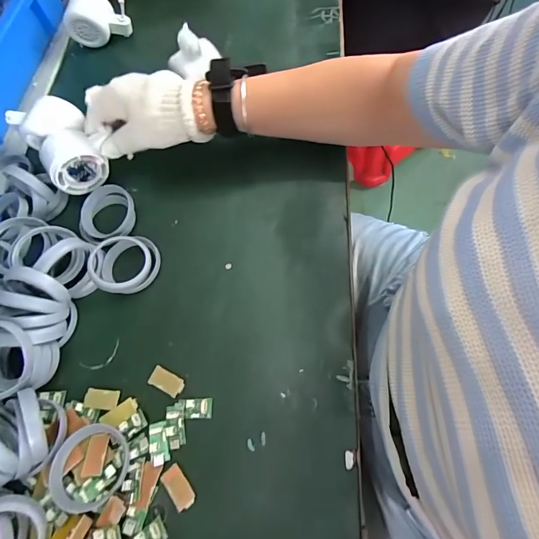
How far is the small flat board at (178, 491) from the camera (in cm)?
30.4
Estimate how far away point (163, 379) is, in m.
0.341
